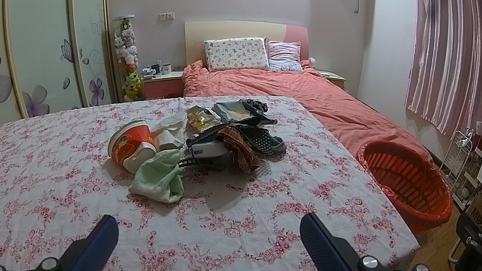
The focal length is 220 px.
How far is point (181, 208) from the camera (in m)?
0.290
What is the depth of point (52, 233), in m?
0.230
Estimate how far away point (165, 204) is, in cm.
29.6
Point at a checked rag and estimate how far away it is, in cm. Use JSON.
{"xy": [240, 147], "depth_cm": 30.5}
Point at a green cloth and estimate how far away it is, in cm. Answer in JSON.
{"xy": [160, 179], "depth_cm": 30.5}
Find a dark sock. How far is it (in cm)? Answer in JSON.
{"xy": [278, 145], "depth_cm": 37.9}
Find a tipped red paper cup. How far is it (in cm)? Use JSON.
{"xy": [131, 143], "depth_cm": 35.1}
